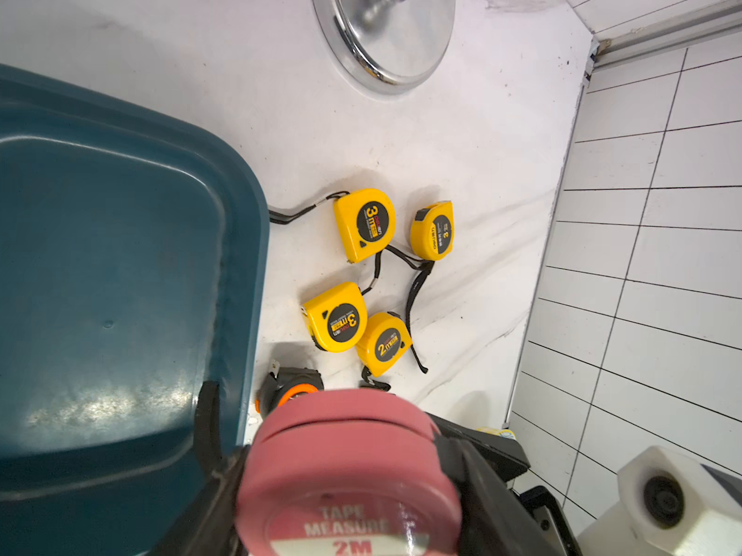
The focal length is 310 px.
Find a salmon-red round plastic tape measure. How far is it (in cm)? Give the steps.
Position in the image: (345, 487)
Edge pixels: (244, 472), (442, 472)
Size in pixels = 442 − 244 = 198 px
Physical size ≈ 4.6 cm
Depth = focal length × physical size / size in pixels = 310 × 4.6 / 198 = 7.2 cm
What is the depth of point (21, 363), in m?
0.191
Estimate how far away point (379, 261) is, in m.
0.318
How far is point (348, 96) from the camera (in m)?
0.278
